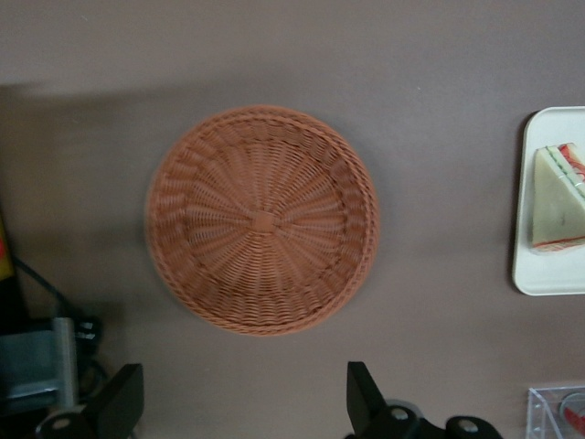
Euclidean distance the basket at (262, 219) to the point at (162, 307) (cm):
20
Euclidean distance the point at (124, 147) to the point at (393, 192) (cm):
37
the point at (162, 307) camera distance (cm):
51
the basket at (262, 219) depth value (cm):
48
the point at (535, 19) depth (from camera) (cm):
46
